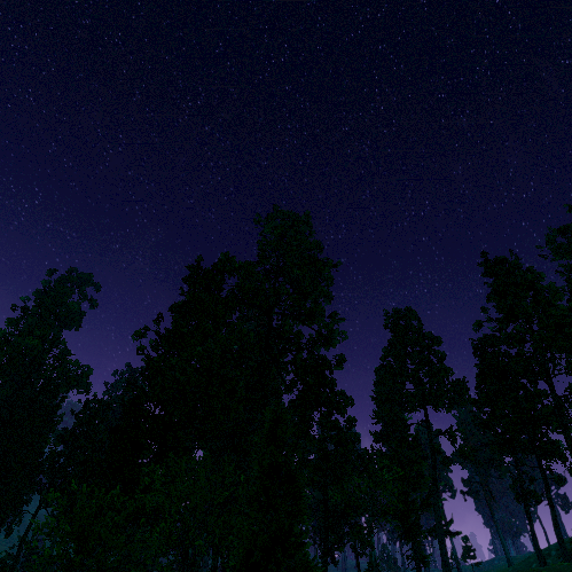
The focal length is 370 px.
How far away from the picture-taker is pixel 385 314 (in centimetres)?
5482

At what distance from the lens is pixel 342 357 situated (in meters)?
45.1

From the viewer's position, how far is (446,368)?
46555 millimetres

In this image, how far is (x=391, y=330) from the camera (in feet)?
168

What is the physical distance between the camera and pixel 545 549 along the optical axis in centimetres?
5124

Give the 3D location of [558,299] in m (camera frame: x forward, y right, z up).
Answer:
(42.27, 29.66, -1.36)

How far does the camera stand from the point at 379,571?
215ft

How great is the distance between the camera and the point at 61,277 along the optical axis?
73.5 m

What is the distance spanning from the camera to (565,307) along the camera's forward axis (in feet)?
136

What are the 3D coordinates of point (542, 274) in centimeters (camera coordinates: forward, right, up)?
(4313, 2867, 143)

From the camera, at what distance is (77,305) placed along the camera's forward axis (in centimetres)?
7166
